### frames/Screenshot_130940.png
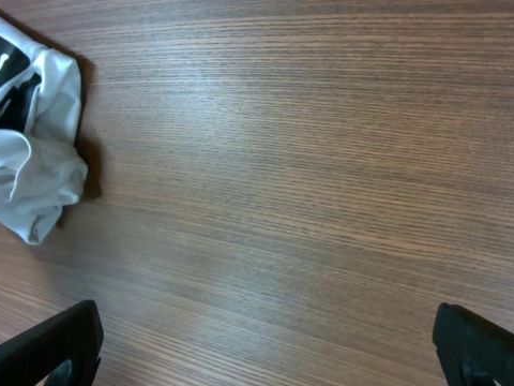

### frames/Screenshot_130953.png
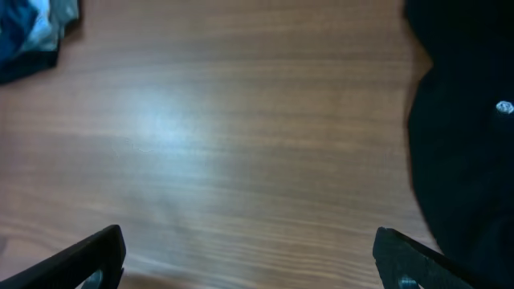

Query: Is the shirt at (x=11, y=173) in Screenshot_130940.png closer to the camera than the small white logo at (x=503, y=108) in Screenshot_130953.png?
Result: yes
